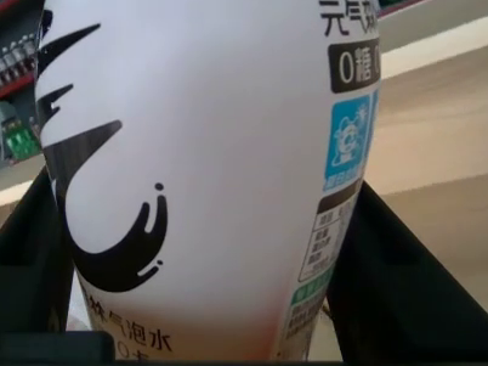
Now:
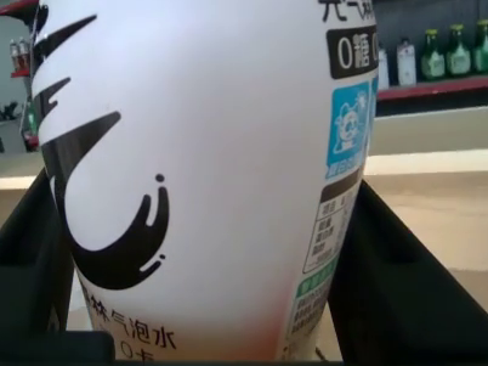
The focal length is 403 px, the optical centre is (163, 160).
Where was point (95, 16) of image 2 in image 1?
moved
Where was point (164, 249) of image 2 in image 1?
moved
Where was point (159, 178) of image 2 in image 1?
moved
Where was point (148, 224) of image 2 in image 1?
moved
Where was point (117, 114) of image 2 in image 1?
moved
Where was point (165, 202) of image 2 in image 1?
moved
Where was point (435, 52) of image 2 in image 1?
out of view
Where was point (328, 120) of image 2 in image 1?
moved
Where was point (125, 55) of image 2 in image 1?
moved
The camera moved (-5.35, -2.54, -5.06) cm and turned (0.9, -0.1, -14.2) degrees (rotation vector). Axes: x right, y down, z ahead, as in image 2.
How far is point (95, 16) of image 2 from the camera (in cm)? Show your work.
Same point in image 1: it moved, so can't triangulate
Estimated depth ≈ 6.4 cm
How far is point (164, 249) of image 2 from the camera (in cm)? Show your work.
Same point in image 1: it moved, so can't triangulate
Estimated depth ≈ 7.2 cm
